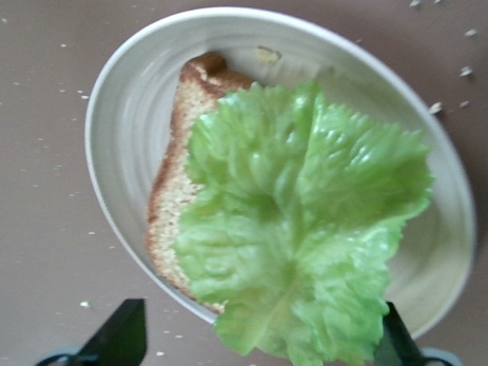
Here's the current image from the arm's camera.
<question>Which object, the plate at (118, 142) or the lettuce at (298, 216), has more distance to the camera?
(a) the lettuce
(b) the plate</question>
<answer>b</answer>
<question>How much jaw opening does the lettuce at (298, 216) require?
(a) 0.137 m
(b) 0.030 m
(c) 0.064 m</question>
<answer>c</answer>
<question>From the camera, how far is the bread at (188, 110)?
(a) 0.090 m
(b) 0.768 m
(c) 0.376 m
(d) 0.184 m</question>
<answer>d</answer>
